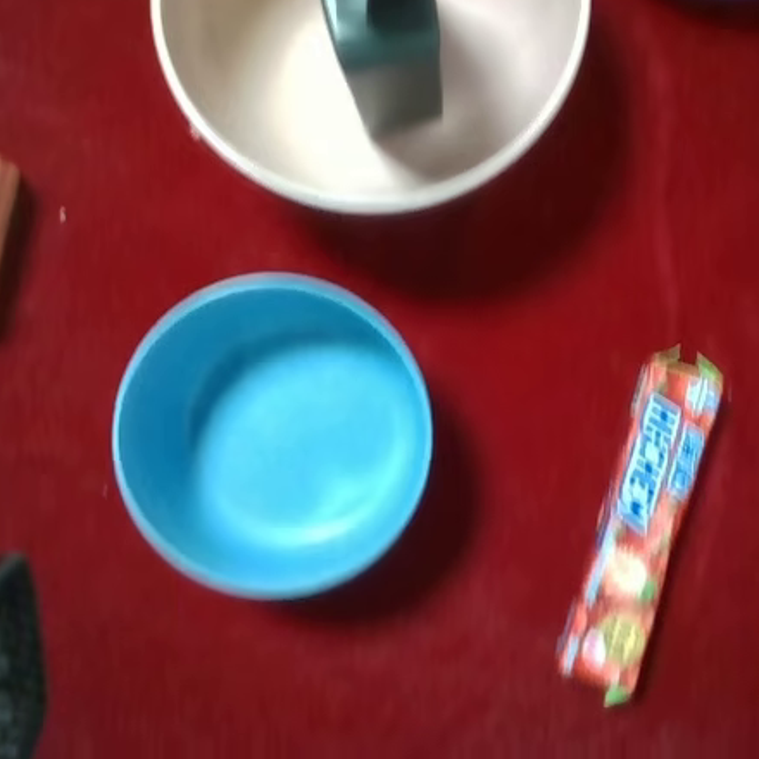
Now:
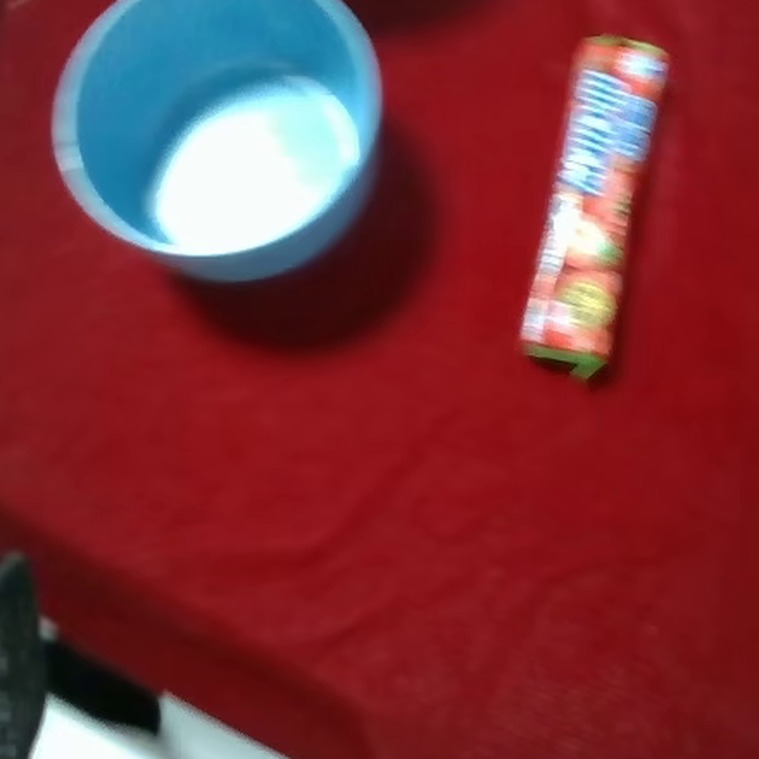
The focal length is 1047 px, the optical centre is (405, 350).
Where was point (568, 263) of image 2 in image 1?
[605, 597]
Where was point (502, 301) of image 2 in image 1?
[534, 606]
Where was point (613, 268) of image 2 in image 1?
[648, 607]
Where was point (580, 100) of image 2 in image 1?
[638, 427]
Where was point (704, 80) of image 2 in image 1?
out of view
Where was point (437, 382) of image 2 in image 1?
[461, 681]
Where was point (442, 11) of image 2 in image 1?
[503, 284]
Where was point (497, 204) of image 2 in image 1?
[539, 503]
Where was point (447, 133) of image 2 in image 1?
[496, 420]
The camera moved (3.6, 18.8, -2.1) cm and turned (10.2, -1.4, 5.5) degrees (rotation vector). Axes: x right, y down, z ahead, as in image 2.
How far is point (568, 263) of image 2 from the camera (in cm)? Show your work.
Same point in image 1: (605, 597)
Lens distortion: small
Corrected for the turn = (605, 597) rotated by (-10.2, 1.4, -5.5) degrees = (678, 783)
Disparity in y = 783 - 263 = 520 px
Pixels from centre = 783 - 350 = 433 px
Depth = (focal length × move down - pixels from centre × move ahead) / disparity = (1047 × 18.8 - 433 × (-2.1)) / 520 = (19683.6 - (-909.3)) / 520 = 20592.9 / 520 = 39.6 cm
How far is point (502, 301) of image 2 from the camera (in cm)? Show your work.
Same point in image 1: (534, 606)
Lens distortion: small
Corrected for the turn = (534, 606) rotated by (-10.2, 1.4, -5.5) degrees = (604, 800)
Disparity in y = 800 - 301 = 499 px
Pixels from centre = 800 - 350 = 450 px
Depth = (focal length × move down - pixels from centre × move ahead) / disparity = (1047 × 18.8 - 450 × (-2.1)) / 499 = (19683.6 - (-945)) / 499 = 20628.6 / 499 = 41.3 cm
